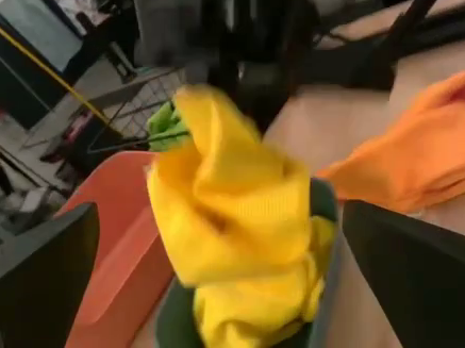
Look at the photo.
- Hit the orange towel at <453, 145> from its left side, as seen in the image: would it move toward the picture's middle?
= no
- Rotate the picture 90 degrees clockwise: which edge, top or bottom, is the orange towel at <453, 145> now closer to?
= bottom
